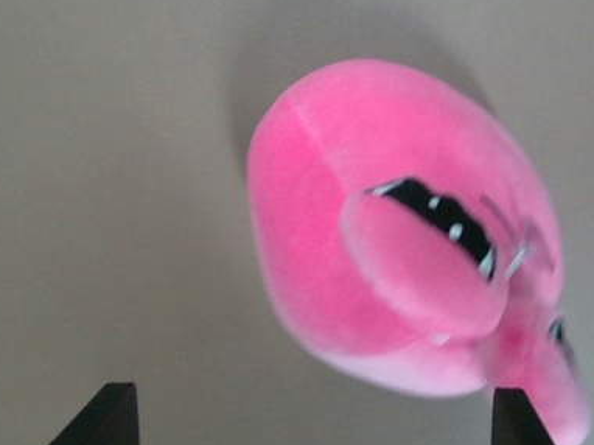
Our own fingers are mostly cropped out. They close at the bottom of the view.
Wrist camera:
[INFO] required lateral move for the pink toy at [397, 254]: right
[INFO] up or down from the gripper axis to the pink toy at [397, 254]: up
